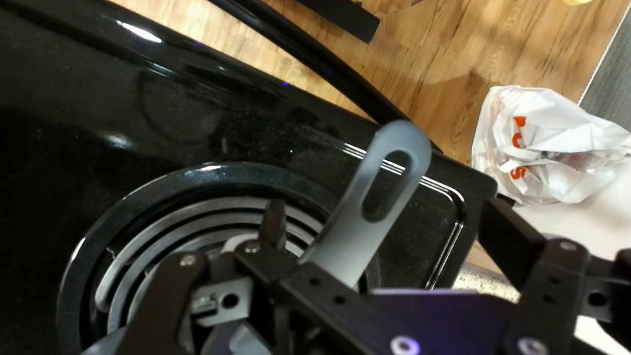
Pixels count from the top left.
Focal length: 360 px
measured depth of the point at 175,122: 0.237 m
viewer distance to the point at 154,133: 0.236 m
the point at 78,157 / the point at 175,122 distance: 0.063 m
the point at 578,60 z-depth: 1.408 m
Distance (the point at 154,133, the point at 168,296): 0.171 m
